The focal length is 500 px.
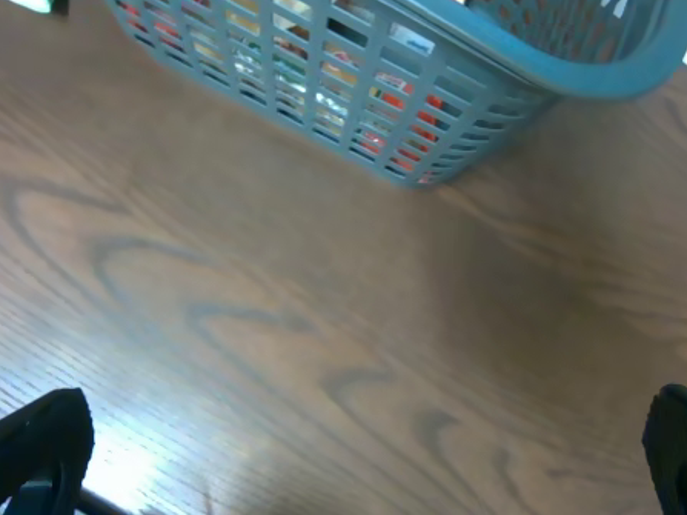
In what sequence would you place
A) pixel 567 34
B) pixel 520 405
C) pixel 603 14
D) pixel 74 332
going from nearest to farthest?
pixel 603 14 < pixel 567 34 < pixel 74 332 < pixel 520 405

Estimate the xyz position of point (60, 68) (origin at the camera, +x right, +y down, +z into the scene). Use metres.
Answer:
(-0.264, -0.177, 0.477)

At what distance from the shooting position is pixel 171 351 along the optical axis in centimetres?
43.5

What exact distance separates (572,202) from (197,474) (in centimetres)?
45.1

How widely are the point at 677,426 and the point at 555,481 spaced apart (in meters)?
0.44

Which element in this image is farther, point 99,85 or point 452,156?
point 99,85

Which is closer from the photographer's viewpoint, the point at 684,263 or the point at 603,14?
the point at 603,14

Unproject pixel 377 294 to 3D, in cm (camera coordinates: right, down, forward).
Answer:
(3.3, 3.5, 47.1)

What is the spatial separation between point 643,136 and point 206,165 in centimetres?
49.2

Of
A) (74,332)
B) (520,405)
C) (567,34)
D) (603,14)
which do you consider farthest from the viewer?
(520,405)

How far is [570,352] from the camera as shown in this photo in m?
0.49

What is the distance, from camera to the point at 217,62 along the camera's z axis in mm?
417

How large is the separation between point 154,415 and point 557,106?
51.9 cm

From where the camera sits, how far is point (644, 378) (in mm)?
490

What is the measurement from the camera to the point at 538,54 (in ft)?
0.74

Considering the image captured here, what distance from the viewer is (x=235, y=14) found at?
348mm

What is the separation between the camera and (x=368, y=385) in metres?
0.45

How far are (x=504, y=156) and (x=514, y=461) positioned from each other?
0.31 meters

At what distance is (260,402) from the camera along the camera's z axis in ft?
1.43

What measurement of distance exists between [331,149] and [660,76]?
30.7cm

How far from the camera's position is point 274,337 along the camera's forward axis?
449 mm

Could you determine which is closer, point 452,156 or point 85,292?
point 452,156

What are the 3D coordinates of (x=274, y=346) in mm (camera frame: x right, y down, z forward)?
(-60, 79, 447)
